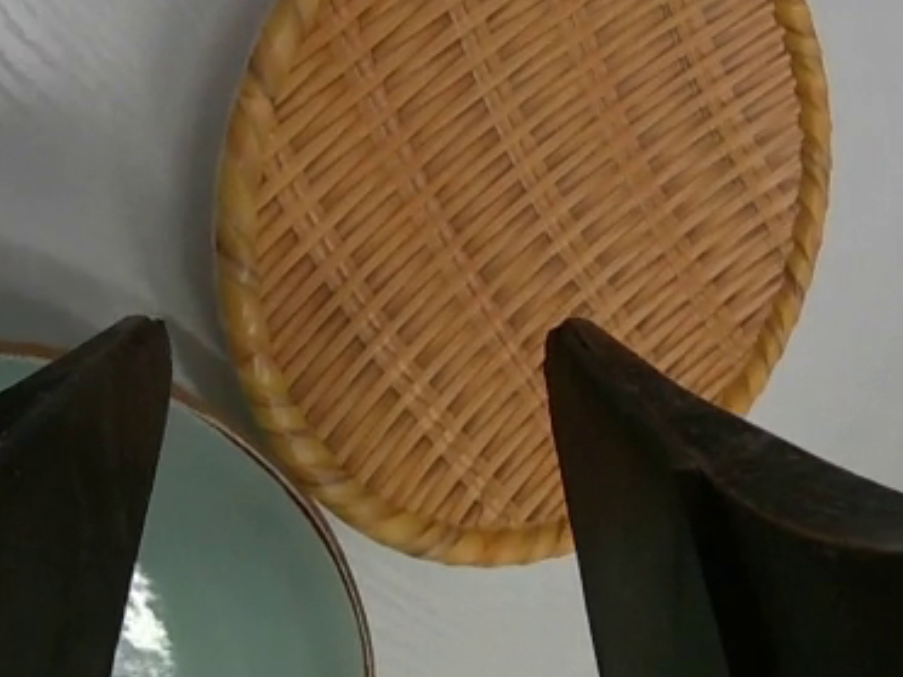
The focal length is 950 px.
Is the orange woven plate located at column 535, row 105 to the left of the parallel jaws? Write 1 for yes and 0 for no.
0
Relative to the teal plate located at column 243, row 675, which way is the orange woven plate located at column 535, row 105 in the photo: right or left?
Right.
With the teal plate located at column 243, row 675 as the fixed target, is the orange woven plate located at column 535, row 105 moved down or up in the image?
Down.
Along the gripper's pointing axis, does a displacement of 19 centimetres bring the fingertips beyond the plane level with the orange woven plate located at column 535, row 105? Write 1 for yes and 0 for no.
1
